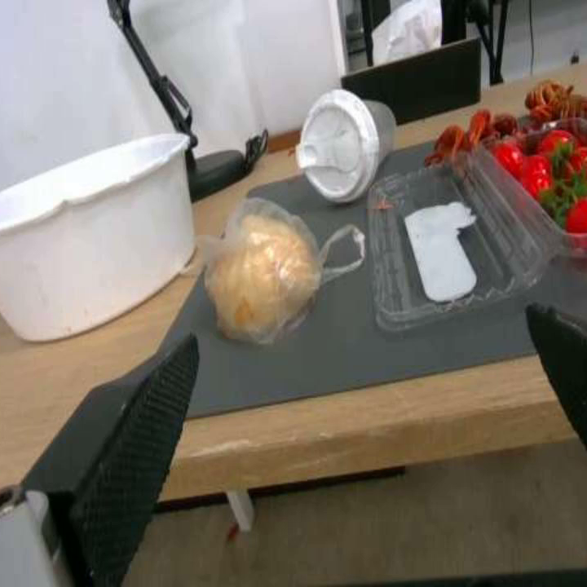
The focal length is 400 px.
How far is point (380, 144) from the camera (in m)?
0.46
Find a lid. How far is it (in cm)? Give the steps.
Pixel: (339, 139)
Edges: (301, 133), (377, 158)
Size in the image = √((377 − 301)² + (158 − 133)²) = 80 px
Actual size ≈ 8.7 cm
Depth = focal length × actual size / size in the image = 400 × 8.7 / 80 = 43.5 cm
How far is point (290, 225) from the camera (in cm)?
30.6
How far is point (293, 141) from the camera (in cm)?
75.9
